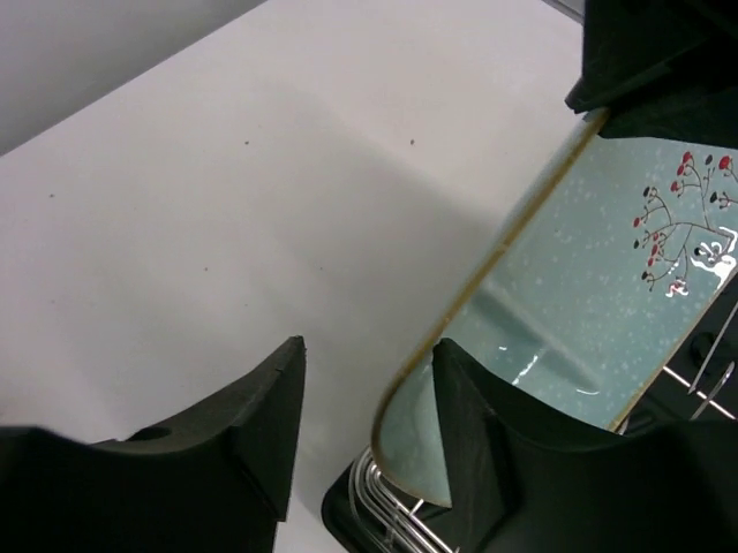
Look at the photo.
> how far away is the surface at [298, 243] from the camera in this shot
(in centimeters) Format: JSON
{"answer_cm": 37.0}
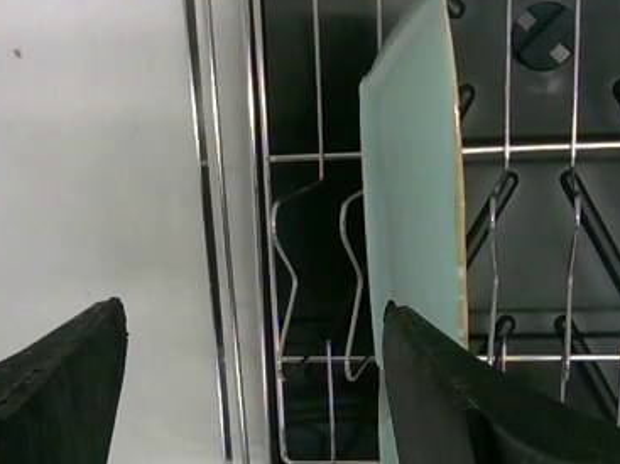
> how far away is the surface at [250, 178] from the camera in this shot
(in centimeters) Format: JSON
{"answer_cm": 38.3}
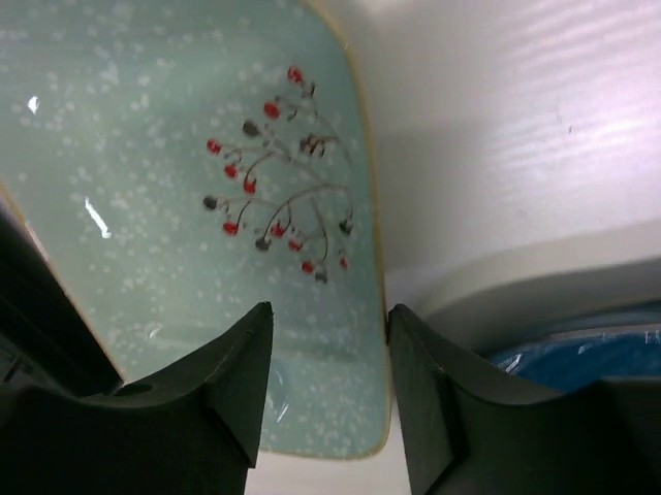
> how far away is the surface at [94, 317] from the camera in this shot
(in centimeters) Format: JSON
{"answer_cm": 18.5}
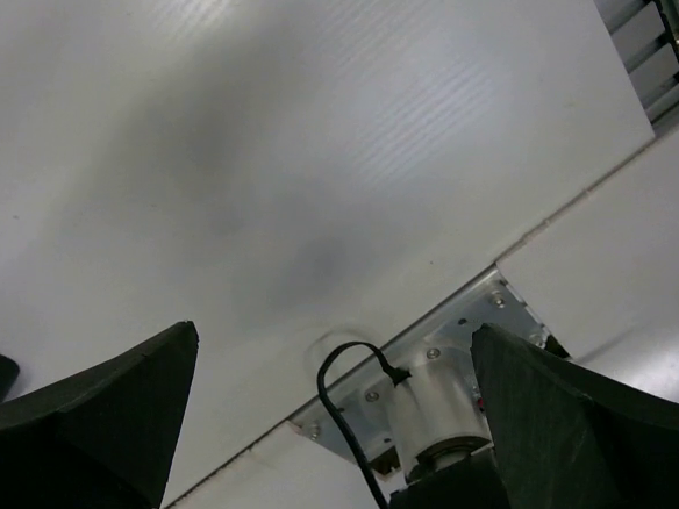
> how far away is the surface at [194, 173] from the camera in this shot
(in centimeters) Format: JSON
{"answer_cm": 25.8}
